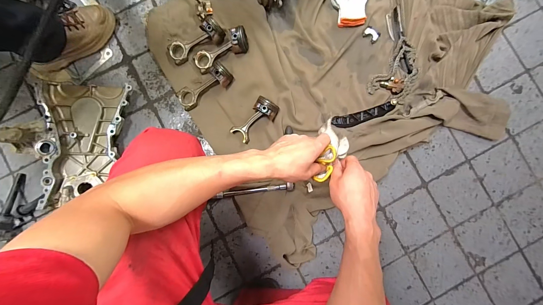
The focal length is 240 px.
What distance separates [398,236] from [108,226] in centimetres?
73.3

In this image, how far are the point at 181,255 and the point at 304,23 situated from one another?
705mm

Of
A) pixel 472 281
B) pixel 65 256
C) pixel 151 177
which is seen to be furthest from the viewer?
pixel 472 281

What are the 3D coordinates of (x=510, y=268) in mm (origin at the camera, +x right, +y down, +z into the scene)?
(678, 331, 679)

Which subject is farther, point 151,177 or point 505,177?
point 505,177

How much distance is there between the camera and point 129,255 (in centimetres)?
37.8

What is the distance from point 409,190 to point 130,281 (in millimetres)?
729

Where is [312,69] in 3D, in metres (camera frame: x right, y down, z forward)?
(0.126, -0.255, 0.731)

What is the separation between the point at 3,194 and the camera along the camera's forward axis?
0.69m

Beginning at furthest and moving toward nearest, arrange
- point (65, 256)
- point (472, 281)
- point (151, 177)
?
point (472, 281) → point (151, 177) → point (65, 256)

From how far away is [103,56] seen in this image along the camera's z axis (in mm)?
720

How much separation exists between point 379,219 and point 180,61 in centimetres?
76.0

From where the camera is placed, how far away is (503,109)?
681mm

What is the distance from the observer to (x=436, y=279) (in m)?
0.69

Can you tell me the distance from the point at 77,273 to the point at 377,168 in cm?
69.5

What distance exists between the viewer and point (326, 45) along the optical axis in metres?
0.73

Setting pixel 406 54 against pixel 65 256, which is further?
pixel 406 54

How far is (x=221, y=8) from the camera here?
0.72 metres

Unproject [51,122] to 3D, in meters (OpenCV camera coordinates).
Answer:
(-0.584, -0.081, 0.633)

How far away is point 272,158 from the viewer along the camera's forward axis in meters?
0.39

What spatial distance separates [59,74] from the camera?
70.7 centimetres

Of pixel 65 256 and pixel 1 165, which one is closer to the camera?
pixel 65 256

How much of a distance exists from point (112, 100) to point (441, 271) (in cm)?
107.7
